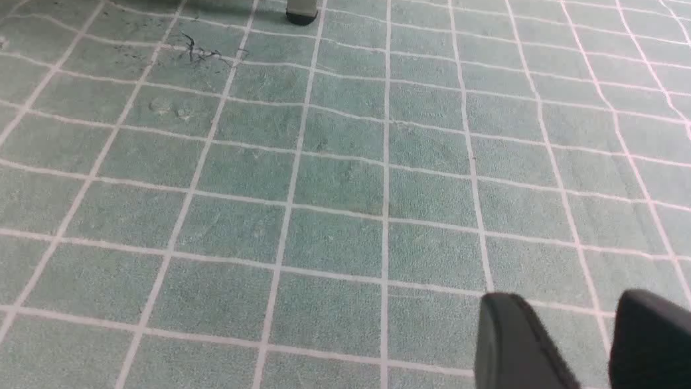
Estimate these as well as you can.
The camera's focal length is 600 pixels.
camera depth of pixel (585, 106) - 39.7cm.
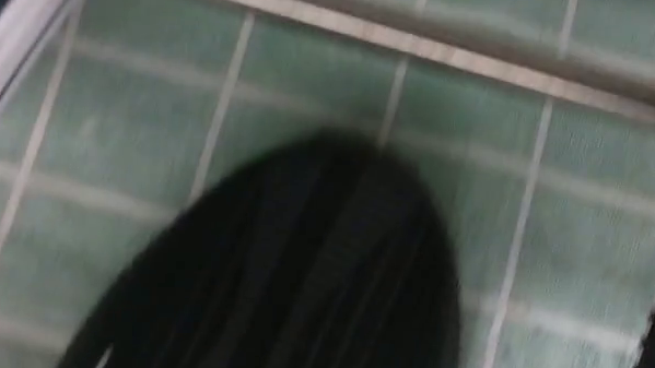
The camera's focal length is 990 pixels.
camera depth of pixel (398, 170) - 26.5cm.
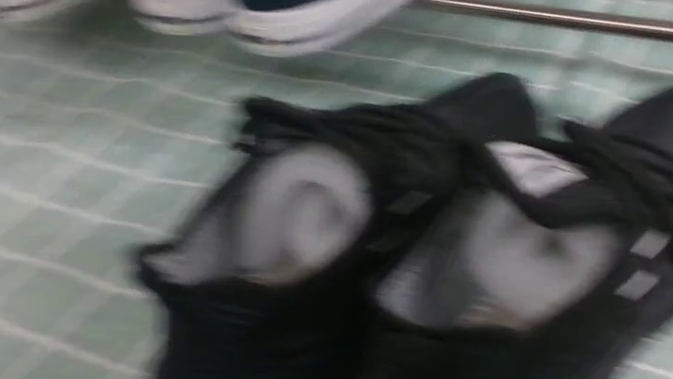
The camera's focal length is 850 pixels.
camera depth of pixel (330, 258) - 33.0cm.
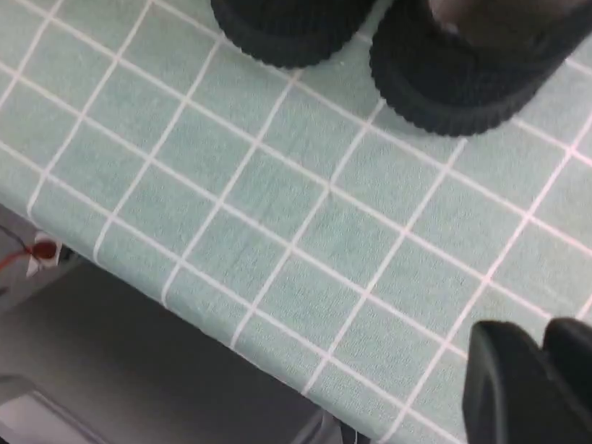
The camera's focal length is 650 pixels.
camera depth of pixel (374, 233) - 35.6cm.
